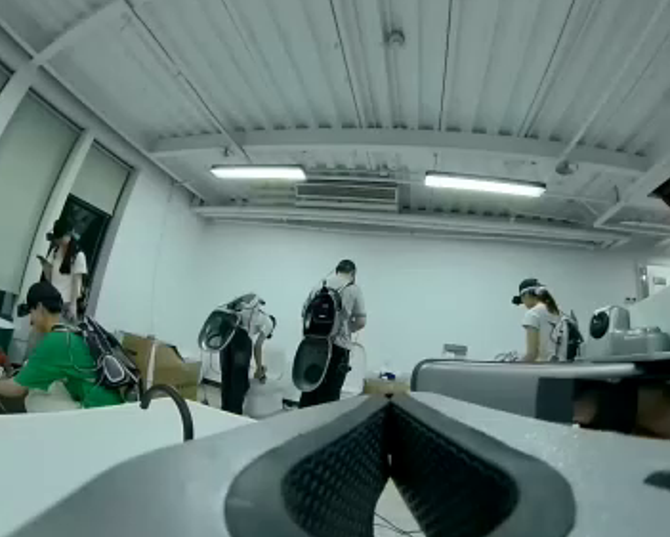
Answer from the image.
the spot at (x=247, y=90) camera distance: 2.36 m
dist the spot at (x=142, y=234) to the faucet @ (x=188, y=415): 3.86 m
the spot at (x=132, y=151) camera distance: 3.30 m
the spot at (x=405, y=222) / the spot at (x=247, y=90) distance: 2.34 m
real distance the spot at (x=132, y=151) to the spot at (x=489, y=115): 4.17 m
